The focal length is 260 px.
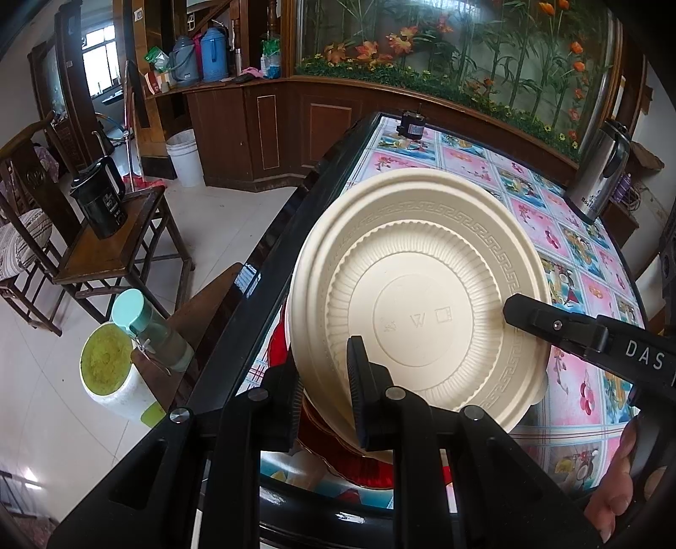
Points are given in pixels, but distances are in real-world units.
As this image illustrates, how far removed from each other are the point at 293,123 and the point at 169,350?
1351 millimetres

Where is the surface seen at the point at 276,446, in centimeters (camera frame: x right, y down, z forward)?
(-1.4, 5.0, 6.4)

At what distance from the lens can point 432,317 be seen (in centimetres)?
14.4

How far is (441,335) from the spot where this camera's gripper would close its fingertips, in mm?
70

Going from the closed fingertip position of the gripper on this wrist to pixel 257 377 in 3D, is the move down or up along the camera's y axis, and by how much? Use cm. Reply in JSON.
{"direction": "down", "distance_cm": 4.6}

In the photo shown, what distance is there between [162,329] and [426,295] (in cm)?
37.8

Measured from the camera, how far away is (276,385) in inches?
3.32

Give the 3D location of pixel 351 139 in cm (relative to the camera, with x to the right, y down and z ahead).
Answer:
(5.3, -28.0, 47.7)

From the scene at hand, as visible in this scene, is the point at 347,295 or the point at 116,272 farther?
the point at 116,272

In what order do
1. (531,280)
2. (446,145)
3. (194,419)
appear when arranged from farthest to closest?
(446,145), (531,280), (194,419)

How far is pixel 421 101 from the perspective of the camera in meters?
0.988

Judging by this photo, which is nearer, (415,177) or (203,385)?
(415,177)

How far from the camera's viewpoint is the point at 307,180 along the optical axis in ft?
1.265

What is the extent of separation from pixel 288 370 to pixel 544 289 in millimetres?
142

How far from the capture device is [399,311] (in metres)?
0.143

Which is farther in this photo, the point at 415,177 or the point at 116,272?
the point at 116,272

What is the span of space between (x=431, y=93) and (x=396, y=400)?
1.409 metres

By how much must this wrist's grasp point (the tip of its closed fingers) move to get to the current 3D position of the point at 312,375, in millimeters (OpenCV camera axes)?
(-4, 2, -38)

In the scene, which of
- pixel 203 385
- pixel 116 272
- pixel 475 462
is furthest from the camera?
pixel 116 272

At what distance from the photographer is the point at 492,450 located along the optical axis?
4.8 centimetres

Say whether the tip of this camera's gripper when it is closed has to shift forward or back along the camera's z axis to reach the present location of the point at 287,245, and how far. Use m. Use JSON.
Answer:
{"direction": "forward", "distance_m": 0.155}

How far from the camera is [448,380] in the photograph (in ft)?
0.436

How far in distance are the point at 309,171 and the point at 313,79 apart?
1.932ft

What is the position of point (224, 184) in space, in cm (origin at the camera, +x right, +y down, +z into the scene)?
(-66.4, -61.2, 156.0)

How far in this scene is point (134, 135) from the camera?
1352mm

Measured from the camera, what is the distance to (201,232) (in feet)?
4.353

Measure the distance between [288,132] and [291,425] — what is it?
1.557 m
